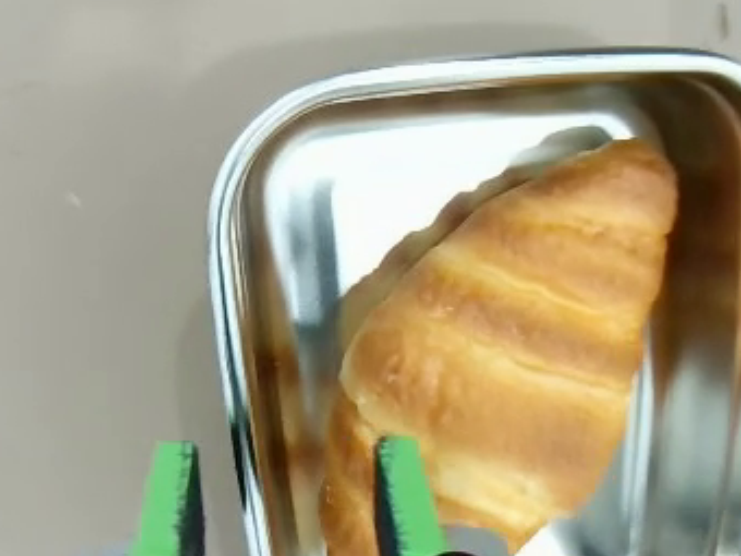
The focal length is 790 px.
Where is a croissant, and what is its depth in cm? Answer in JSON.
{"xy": [508, 343], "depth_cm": 16.7}
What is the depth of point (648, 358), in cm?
22.2
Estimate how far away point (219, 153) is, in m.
0.196
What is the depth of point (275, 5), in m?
0.187
